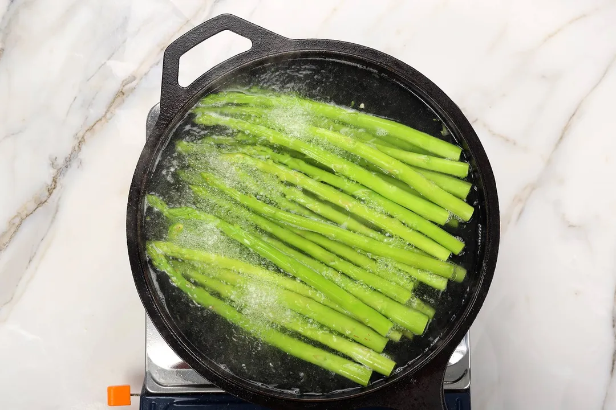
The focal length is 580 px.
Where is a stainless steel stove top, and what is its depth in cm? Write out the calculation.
Location: (191, 381)
Edge pixels: (147, 340), (470, 379)
Size in pixels = sqrt((470 - 147)**2 + (379 - 340)**2) = 325 px
Physical size ~ 29.1 cm
Distance from the camera = focal length * physical size / size in pixels = 580 * 29.1 / 325 = 51.9 cm
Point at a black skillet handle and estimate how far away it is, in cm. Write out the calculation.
Location: (195, 37)
Edge pixels: (161, 86), (259, 26)
Size in pixels = sqrt((259 - 161)**2 + (86 - 26)**2) = 115 px
Physical size ~ 9.2 cm
Distance from the camera = focal length * physical size / size in pixels = 580 * 9.2 / 115 = 46.4 cm
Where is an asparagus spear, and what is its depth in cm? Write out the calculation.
Location: (328, 272)
Edge pixels: (167, 208), (424, 326)
Size in pixels = sqrt((424 - 167)**2 + (326 - 208)**2) = 283 px
Physical size ~ 22.9 cm
Distance from the camera = focal length * physical size / size in pixels = 580 * 22.9 / 283 = 46.9 cm
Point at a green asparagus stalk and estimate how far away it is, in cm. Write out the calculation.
Location: (344, 118)
Edge pixels: (207, 95), (460, 149)
Size in pixels = sqrt((460 - 207)**2 + (149 - 95)**2) = 259 px
Physical size ~ 21.6 cm
Distance from the camera = focal length * physical size / size in pixels = 580 * 21.6 / 259 = 48.4 cm
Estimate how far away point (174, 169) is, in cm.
48.6
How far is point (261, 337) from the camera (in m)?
0.471
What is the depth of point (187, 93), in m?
0.462
